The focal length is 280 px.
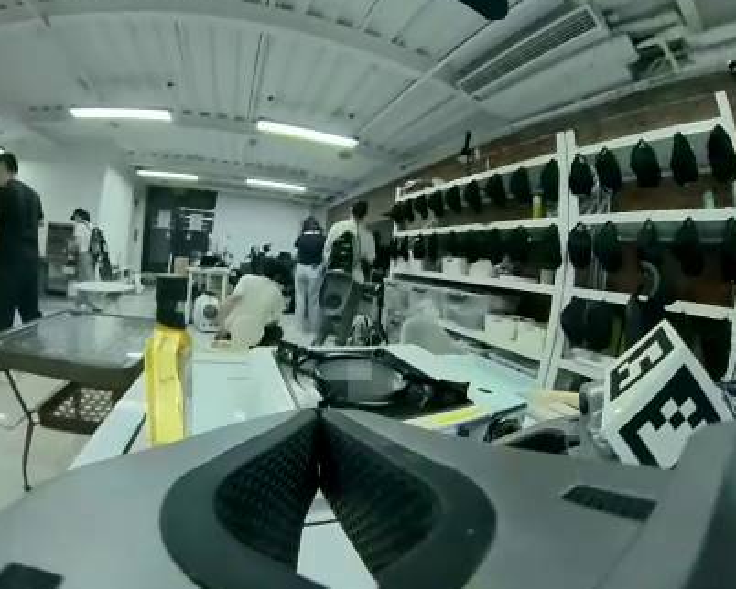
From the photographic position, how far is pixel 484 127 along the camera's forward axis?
2833 millimetres

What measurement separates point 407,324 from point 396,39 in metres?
2.339

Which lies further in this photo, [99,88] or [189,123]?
[189,123]

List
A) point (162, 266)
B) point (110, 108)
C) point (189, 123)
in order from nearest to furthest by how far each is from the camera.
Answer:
1. point (110, 108)
2. point (189, 123)
3. point (162, 266)

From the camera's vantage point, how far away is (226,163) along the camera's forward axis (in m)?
4.138

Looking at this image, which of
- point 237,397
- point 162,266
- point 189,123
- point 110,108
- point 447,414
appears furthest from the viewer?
point 162,266

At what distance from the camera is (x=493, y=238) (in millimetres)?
2076

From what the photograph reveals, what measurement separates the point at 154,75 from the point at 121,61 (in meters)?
0.417

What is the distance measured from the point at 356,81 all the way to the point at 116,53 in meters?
2.524

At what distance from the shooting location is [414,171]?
4.026m

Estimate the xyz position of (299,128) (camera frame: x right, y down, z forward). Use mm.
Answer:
(-741, -1934, 2819)

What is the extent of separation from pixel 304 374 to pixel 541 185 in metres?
2.004

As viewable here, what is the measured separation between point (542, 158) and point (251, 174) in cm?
436.6

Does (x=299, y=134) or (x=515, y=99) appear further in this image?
(x=299, y=134)

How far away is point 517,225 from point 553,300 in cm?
59.8

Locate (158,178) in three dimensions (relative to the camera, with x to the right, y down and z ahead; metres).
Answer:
(-3.643, -2.069, 3.750)

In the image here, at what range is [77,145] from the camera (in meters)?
2.535

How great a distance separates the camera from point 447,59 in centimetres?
184.5

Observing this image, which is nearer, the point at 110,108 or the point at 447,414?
the point at 447,414

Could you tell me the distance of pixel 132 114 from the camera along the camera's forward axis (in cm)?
195.4

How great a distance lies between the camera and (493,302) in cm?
227.2

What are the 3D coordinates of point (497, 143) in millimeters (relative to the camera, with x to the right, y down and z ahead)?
(1474, -1619, 2750)

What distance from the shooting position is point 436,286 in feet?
9.129
